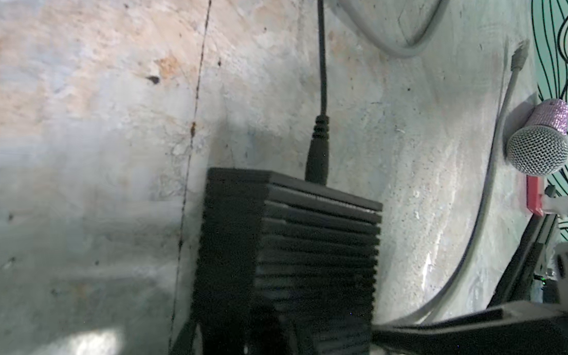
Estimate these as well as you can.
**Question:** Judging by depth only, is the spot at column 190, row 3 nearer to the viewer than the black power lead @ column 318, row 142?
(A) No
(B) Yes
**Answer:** (B) Yes

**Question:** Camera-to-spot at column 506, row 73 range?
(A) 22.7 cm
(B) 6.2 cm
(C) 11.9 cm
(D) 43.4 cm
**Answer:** (D) 43.4 cm

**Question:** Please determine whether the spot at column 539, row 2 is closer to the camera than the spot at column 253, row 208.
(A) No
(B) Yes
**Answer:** (A) No

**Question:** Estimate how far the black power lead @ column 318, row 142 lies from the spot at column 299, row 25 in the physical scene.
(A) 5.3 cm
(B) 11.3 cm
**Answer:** (A) 5.3 cm

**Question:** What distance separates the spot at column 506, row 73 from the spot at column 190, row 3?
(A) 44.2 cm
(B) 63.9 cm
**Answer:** (A) 44.2 cm

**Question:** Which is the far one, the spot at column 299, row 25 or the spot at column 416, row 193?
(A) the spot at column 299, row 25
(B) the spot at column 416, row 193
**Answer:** (B) the spot at column 416, row 193

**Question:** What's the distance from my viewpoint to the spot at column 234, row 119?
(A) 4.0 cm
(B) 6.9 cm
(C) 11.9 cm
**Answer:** (C) 11.9 cm

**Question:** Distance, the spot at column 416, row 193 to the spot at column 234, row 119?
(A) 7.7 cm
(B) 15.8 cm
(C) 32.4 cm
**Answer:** (B) 15.8 cm

